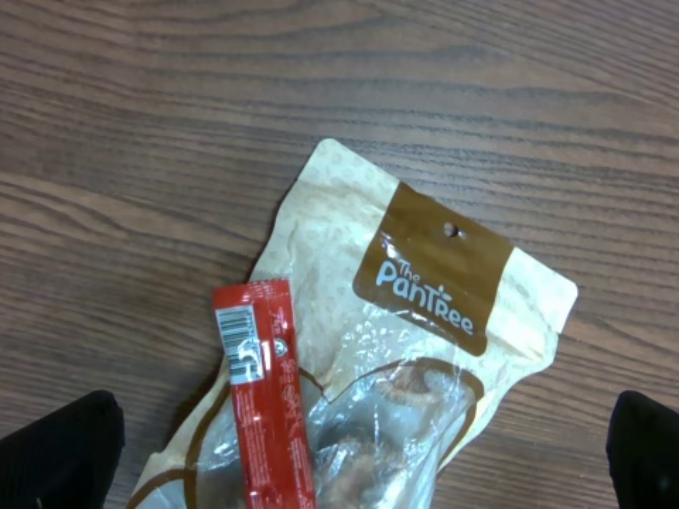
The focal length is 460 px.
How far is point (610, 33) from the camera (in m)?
0.24
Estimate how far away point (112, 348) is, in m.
0.21
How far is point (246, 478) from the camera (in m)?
0.19
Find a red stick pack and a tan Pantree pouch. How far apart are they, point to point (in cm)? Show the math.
Red stick pack: at (253, 308), depth: about 19.9 cm
Tan Pantree pouch: at (433, 308), depth: about 20.7 cm
Difference in the image plane: about 7.9 cm
Depth difference = 20.7 - 19.9 = 0.8 cm
Distance = sqrt(difference in the image plane^2 + depth difference^2) = sqrt(7.9^2 + 0.8^2) = 7.9 cm
